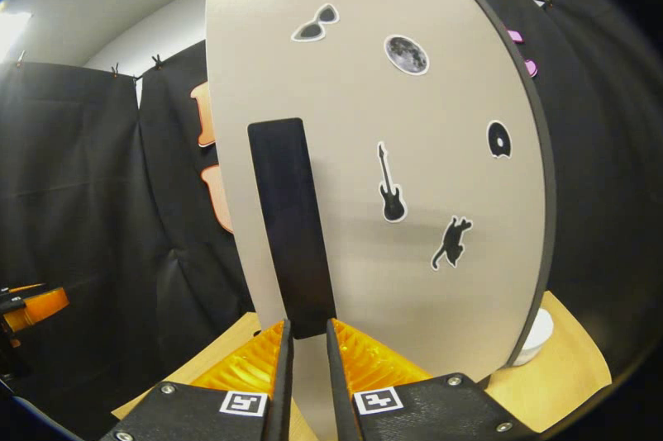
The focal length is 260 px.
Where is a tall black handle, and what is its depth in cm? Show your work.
Location: (293, 220)
Opposite edges: (267, 233), (320, 223)
Size in the image = √((320 − 267)² + (233 − 223)²) = 54 px
Real size ≈ 2.6 cm
Distance = focal length × real size ÷ size in the image = 260 × 2.6 ÷ 54 = 12.5 cm
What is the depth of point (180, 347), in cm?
55.9
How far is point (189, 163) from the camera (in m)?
0.497
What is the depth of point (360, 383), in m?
0.071
